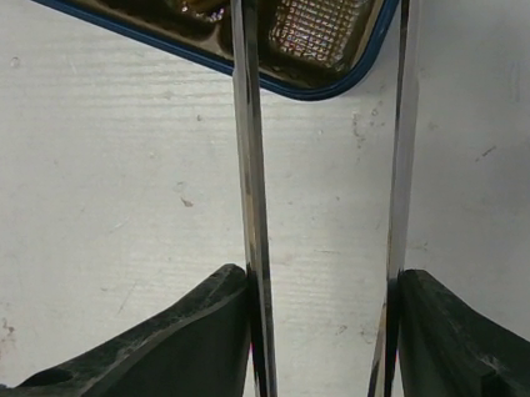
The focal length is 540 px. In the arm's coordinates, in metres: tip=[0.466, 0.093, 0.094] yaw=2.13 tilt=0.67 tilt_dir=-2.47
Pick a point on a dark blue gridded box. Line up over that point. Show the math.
Dark blue gridded box: pixel (320, 53)
Spot straight below the gripper: (343, 212)
Error right in the picture ≈ -0.008 m
Error up in the picture ≈ 0.065 m
Picture right, in the arm's axes = (cos(yaw), sin(yaw)) = (cos(2.13), sin(2.13)) = (-0.531, 0.848)
Picture up, in the arm's axes = (-sin(yaw), cos(yaw)) = (-0.848, -0.531)
Move = error right · picture right + error up · picture up = -0.008 · (-0.531, 0.848) + 0.065 · (-0.848, -0.531) = (-0.051, -0.041) m
New position = tip + move = (0.466, 0.093) + (-0.051, -0.041) = (0.415, 0.052) m
Distance to move = √((-0.051)² + (-0.041)²) = 0.065 m
Lined up before the move (within 0.02 m)? 0.065 ≥ 0.02, so no
